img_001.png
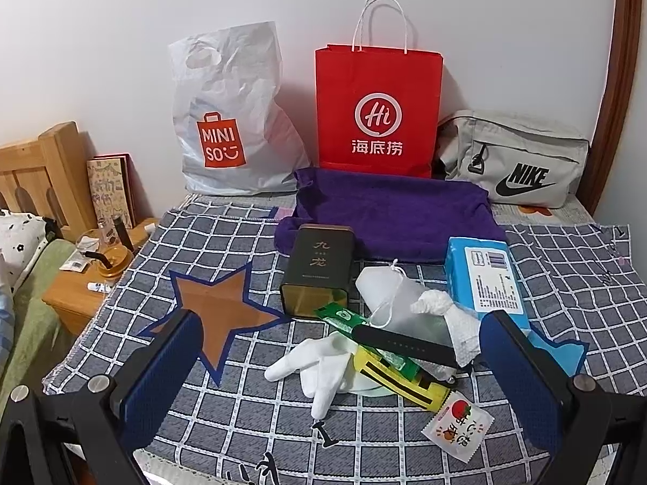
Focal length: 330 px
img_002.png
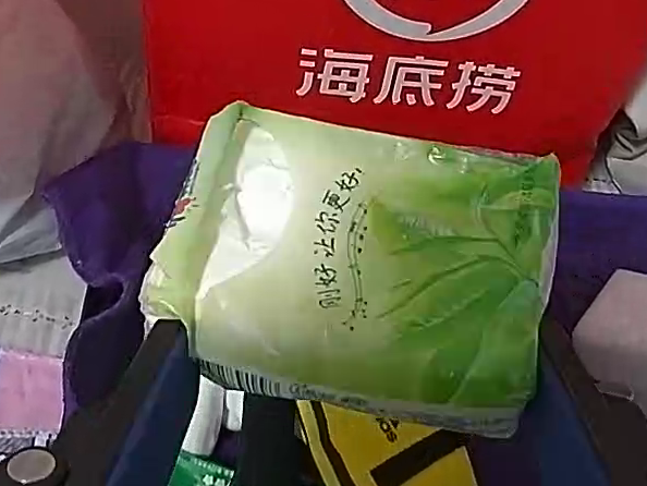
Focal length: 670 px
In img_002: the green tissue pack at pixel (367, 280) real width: 7.0 centimeters
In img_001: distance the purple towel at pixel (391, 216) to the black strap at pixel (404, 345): 30.8 centimeters
